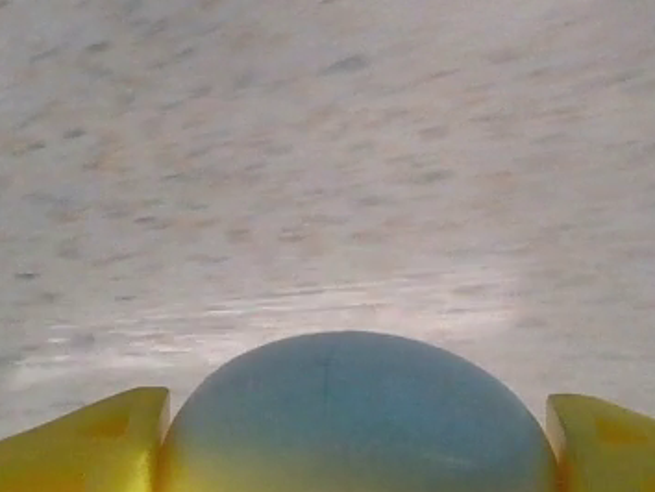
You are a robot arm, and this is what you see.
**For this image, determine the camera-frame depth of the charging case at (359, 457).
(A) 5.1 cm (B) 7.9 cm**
(B)

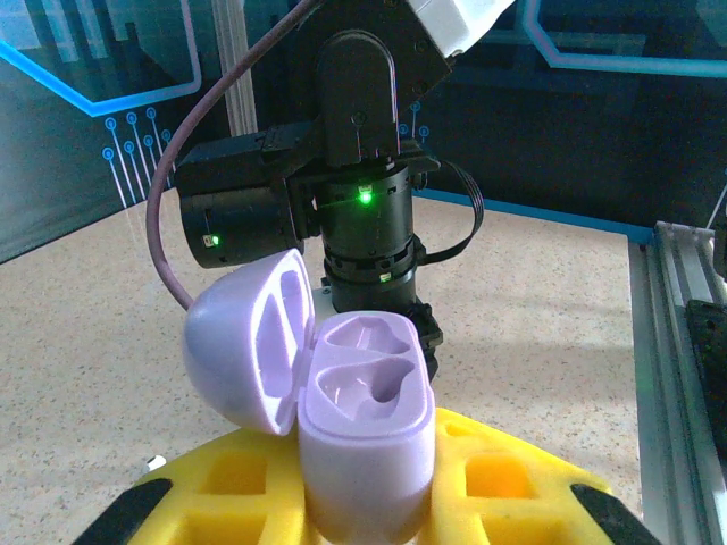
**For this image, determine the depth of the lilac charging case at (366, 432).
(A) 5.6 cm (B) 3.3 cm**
(A)

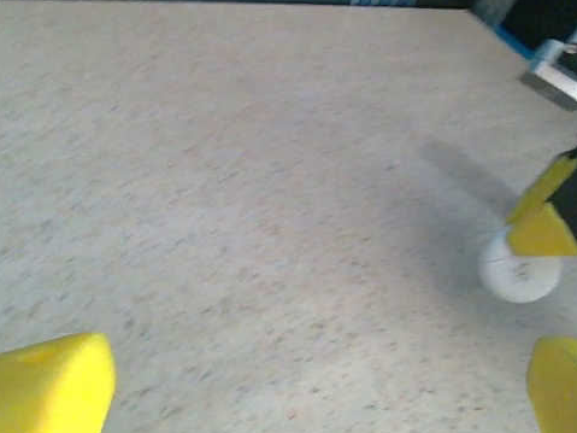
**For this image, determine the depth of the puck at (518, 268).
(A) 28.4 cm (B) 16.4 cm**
(A)

